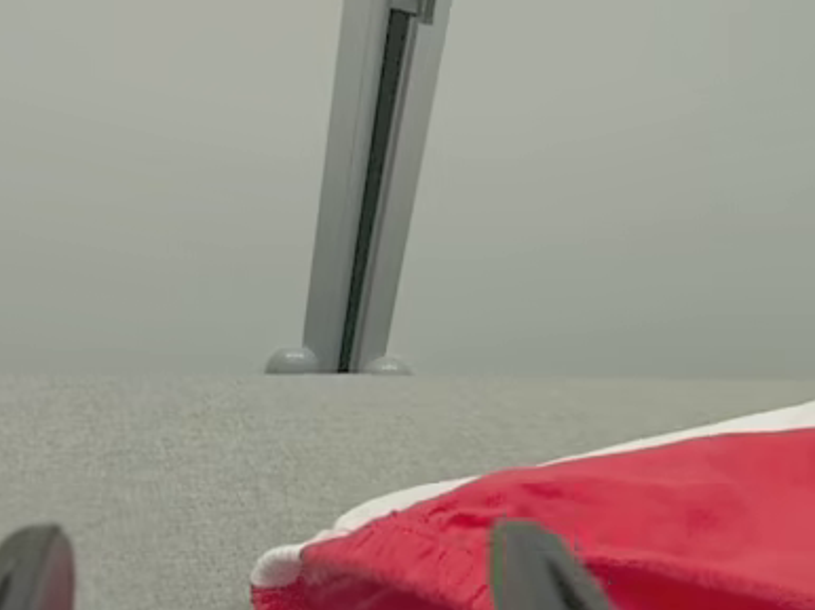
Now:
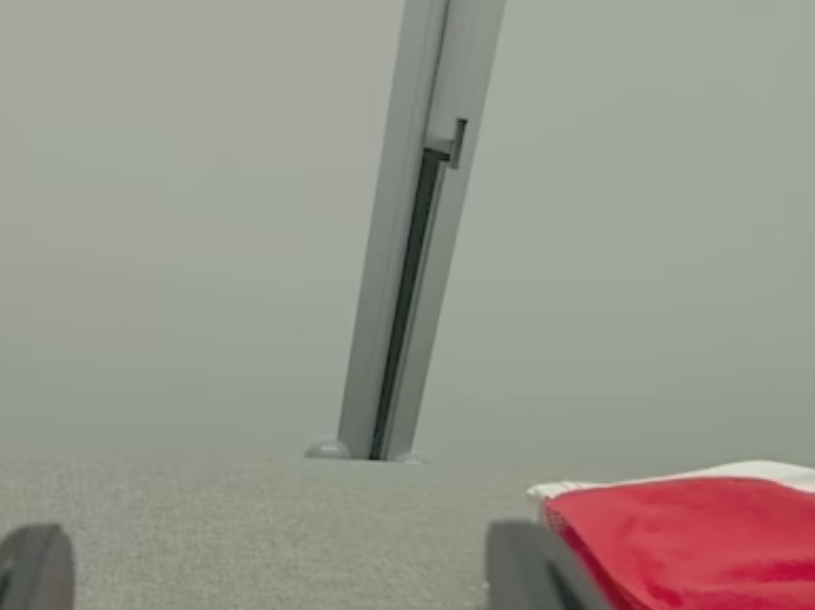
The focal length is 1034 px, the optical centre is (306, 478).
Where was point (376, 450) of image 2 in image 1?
[349, 348]
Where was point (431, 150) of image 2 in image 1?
[399, 10]
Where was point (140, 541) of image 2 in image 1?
[87, 499]
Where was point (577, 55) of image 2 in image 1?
out of view
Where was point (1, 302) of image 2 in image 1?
out of view
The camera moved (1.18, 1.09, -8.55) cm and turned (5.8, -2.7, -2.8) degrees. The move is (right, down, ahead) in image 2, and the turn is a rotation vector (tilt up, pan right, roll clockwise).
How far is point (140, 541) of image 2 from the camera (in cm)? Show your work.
In image 1: (87, 499)
Lens distortion: small
Corrected for the turn = (87, 499) rotated by (-5.8, 2.7, 2.8) degrees = (133, 594)
Disparity in y = 594 - 541 = 53 px
Pixels from centre = 594 - 478 = 116 px
Depth = (focal length * move down - pixels from centre * move ahead) / disparity = (1034 * 1.09 - 116 * (-8.55)) / 53 = (1127.06 - (-991.8)) / 53 = 2118.86 / 53 = 40.0 cm
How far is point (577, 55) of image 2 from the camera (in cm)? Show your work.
In image 1: out of view, so can't triangulate
Depth by eye ~ 72.4 cm
